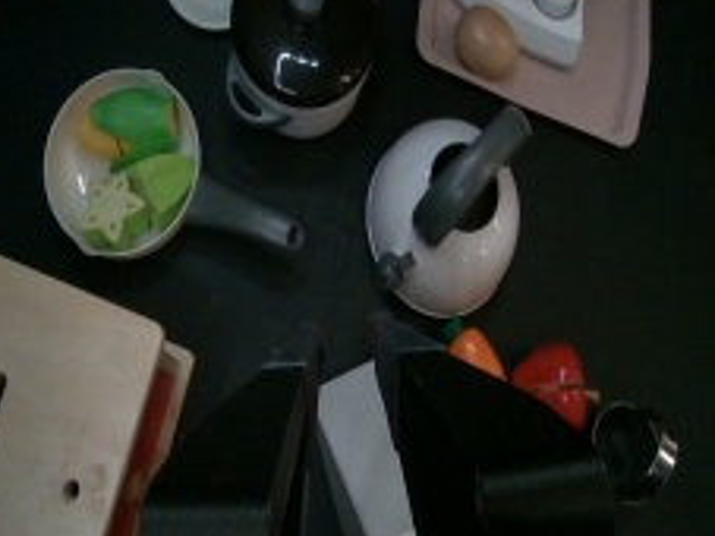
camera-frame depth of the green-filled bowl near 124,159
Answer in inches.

~14.6 in.

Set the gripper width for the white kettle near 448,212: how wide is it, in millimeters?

~112 mm.

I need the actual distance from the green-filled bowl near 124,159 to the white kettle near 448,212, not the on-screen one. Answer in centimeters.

~24.3 cm.

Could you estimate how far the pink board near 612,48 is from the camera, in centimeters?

~46.0 cm.

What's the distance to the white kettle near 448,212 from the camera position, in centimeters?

~30.1 cm.

